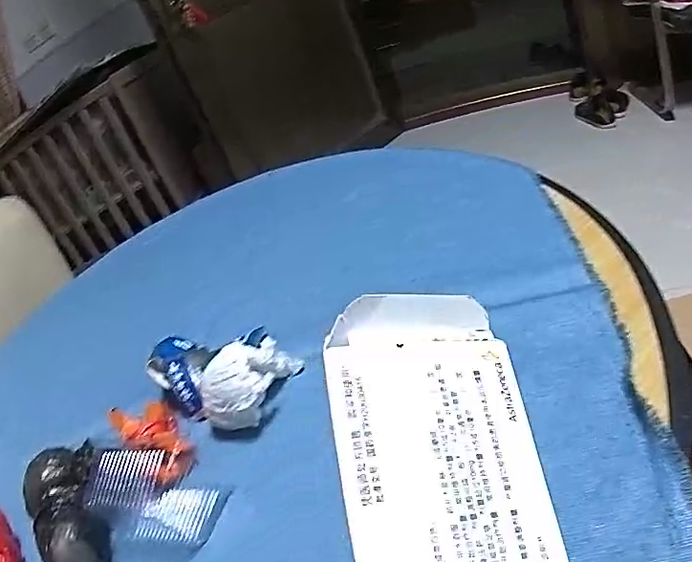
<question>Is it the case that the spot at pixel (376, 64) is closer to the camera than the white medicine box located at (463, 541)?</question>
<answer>no</answer>
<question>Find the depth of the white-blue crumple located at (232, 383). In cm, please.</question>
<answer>around 34.7 centimeters</answer>
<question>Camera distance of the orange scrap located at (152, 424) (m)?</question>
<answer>around 0.377 meters</answer>
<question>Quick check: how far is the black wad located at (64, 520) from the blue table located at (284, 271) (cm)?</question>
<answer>around 28.6 centimeters</answer>
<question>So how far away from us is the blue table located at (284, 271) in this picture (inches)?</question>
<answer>around 20.6 inches</answer>
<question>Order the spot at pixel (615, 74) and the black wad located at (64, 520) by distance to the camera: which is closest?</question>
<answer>the black wad located at (64, 520)</answer>
